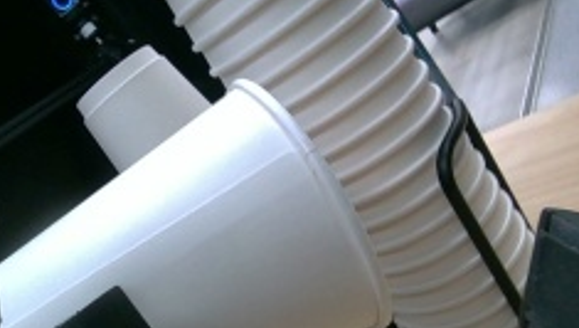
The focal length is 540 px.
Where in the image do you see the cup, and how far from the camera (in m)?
[186, 270], 0.133 m

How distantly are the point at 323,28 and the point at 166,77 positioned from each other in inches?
4.63

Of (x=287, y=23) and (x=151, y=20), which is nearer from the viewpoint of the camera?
(x=287, y=23)

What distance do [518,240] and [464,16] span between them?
3813 mm

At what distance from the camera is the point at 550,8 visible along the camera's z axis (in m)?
2.88

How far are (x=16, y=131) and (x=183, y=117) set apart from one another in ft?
3.37

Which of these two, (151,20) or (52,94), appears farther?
(151,20)

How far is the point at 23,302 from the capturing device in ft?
0.45

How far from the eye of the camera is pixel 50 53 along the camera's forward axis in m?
1.35

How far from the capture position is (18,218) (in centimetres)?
112.0

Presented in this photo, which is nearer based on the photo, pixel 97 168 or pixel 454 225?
pixel 454 225

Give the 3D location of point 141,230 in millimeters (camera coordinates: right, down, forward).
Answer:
(-39, 18, 137)

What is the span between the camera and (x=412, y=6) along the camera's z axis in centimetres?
334.6

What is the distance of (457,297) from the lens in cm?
26.8

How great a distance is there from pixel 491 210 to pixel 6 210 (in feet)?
3.63

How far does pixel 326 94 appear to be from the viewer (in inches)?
9.28

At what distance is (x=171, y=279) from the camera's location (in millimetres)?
132

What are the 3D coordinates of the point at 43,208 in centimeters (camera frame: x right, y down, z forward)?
(-57.2, 10.2, 117.1)
